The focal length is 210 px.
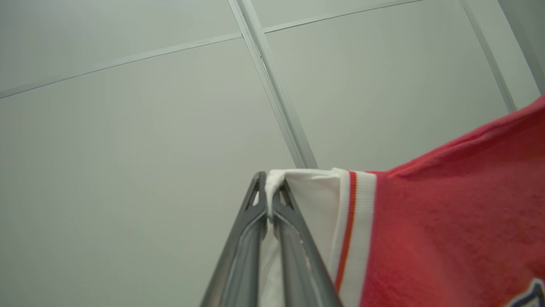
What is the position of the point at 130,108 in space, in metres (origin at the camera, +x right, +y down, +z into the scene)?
(-0.339, -0.130, 0.481)

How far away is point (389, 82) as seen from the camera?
0.602 metres

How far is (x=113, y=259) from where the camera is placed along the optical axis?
1.400 feet

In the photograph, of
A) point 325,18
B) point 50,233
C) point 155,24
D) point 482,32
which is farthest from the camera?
point 482,32

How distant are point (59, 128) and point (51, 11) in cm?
31.7

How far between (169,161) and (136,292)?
0.947ft

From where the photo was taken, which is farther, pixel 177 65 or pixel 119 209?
pixel 177 65

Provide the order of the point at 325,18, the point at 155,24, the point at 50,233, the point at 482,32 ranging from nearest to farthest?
the point at 50,233
the point at 155,24
the point at 325,18
the point at 482,32

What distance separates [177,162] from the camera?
0.487 metres

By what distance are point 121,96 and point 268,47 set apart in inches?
15.28

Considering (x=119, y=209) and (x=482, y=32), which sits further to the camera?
(x=482, y=32)

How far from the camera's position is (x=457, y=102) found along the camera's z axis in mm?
634

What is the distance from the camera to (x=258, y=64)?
1.798 feet

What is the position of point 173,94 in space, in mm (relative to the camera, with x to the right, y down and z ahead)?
(-246, -169, 505)

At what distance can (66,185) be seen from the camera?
16.98 inches

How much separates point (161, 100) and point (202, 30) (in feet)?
0.719

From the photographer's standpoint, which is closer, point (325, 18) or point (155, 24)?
point (155, 24)

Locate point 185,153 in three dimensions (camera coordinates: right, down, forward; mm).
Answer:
(-210, -23, 494)

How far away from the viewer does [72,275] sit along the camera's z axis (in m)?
0.406

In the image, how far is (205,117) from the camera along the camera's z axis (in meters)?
0.512

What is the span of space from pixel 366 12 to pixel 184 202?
754 millimetres

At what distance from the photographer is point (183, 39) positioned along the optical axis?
526mm

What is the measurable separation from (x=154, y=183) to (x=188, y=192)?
7.9 centimetres
